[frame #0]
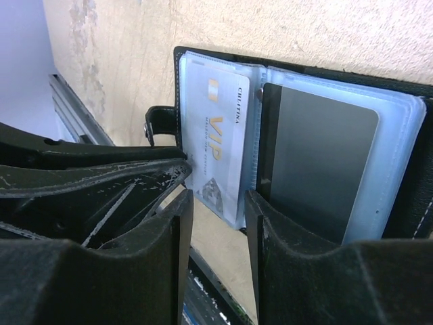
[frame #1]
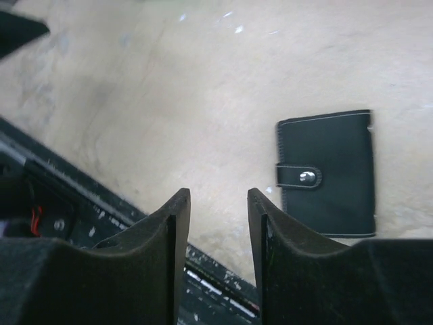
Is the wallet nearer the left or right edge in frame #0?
right
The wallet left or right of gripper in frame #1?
right
